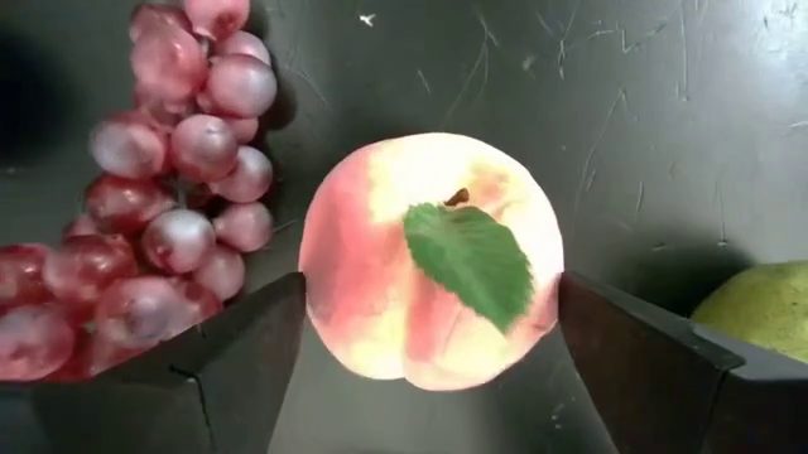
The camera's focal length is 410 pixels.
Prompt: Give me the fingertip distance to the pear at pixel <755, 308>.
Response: 0.121m

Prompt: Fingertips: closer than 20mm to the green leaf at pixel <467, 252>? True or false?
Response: false

